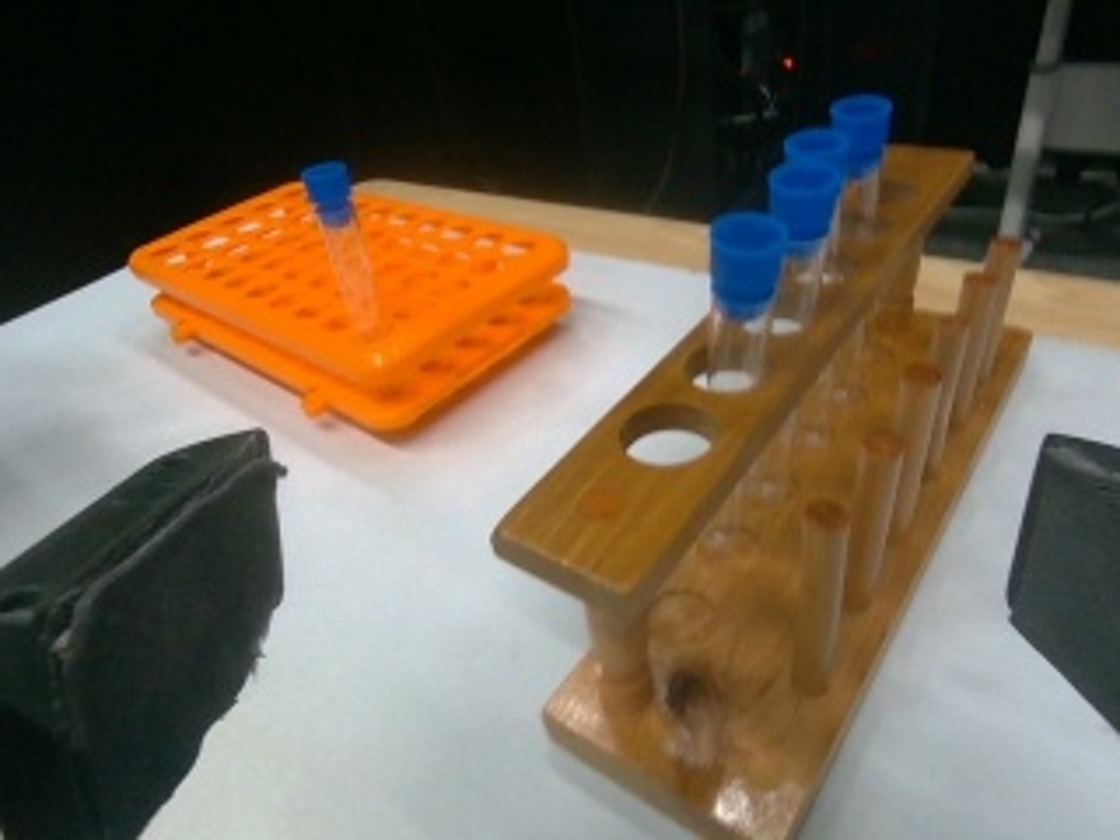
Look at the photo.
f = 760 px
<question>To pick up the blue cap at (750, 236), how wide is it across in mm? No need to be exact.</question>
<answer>14 millimeters</answer>
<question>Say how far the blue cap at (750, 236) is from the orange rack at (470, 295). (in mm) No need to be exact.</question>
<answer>184 millimeters</answer>
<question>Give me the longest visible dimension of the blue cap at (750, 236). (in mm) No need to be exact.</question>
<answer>22 millimeters</answer>
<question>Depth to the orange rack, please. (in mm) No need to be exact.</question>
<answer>331 millimeters</answer>
